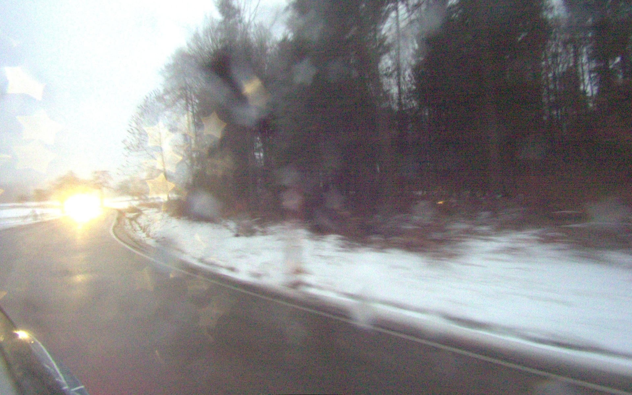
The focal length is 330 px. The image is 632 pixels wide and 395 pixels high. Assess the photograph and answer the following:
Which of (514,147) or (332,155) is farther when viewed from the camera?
(514,147)

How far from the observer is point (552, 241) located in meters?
8.76

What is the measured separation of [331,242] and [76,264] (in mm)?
7227

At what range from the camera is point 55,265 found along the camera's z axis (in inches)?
324

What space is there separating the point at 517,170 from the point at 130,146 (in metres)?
33.1

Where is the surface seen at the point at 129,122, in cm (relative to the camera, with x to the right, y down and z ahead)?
(-1865, -736, 3381)

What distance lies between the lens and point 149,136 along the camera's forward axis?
3436cm

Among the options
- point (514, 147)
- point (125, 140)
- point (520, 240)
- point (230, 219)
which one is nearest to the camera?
point (520, 240)

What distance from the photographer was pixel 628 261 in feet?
22.1

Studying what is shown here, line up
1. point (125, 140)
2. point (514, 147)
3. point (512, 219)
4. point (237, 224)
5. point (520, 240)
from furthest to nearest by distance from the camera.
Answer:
point (125, 140) > point (514, 147) > point (237, 224) > point (512, 219) > point (520, 240)

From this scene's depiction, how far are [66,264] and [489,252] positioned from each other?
1089 cm

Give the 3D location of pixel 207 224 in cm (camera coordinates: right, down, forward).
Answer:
(-582, 154, 1847)

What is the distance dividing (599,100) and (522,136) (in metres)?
15.2

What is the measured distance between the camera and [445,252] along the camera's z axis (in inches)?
308

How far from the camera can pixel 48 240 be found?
45.0 ft

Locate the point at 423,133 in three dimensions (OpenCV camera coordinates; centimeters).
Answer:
(799, -432, 2333)

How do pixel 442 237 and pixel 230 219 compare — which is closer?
pixel 442 237

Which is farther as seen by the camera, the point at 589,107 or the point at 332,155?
the point at 589,107

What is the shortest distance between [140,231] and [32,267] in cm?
1302

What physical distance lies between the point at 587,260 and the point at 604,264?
1.06 ft

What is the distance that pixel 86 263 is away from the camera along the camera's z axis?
8570 mm

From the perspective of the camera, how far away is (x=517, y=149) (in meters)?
22.1

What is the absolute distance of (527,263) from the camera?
6999 millimetres
